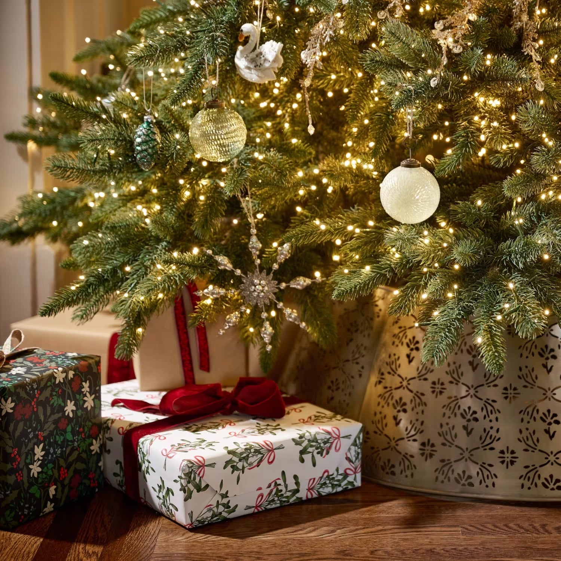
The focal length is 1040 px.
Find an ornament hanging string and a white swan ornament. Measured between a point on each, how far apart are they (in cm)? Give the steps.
Ornament hanging string: pixel (409, 123), depth ≈ 143.1 cm
White swan ornament: pixel (257, 57), depth ≈ 144.9 cm
Difference in the image plane ≈ 22.9 cm
Depth difference = 144.9 − 143.1 = 1.8 cm
Distance = √(difference in the image plane² + depth difference²) = √(22.9² + 1.8²) = 23.0 cm
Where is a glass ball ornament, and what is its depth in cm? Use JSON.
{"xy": [409, 192], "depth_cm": 139.7}
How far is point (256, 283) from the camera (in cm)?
159.4
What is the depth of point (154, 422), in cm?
153.0
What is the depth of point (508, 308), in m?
1.349
